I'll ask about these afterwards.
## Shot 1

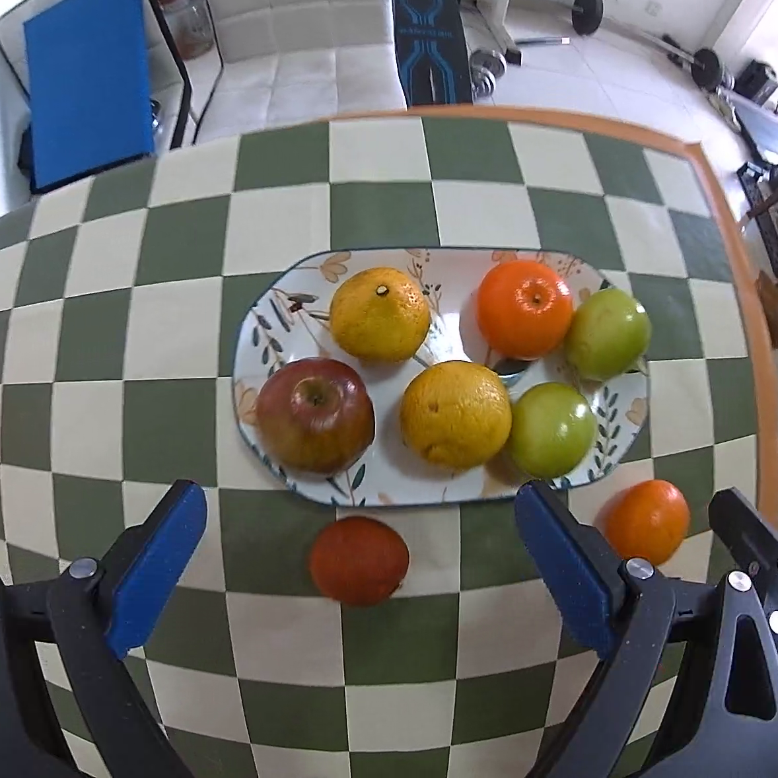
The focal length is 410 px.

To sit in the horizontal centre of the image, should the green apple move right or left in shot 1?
Left
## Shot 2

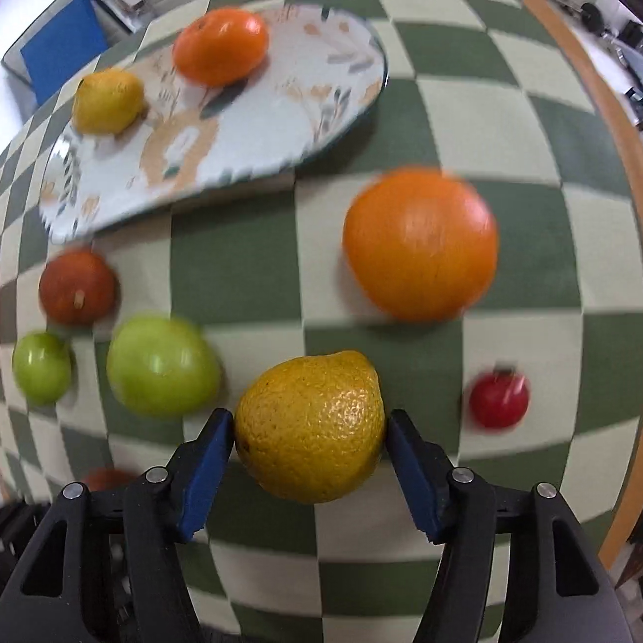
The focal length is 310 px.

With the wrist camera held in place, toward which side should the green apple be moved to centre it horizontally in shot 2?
Right
